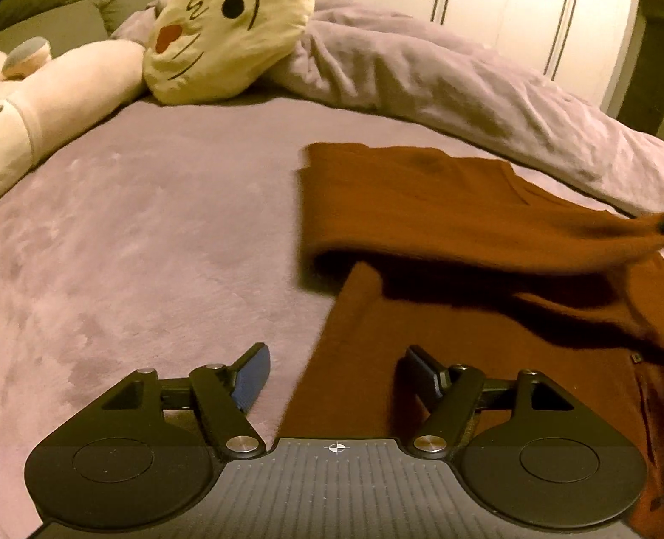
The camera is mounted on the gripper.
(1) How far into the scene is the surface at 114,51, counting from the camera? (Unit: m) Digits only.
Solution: 0.325
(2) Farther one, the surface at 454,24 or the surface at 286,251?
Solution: surface at 454,24
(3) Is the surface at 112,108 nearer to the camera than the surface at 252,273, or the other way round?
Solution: surface at 252,273
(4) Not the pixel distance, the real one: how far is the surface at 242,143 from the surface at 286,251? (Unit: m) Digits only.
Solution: 0.184
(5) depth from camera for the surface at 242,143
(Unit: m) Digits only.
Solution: 0.321
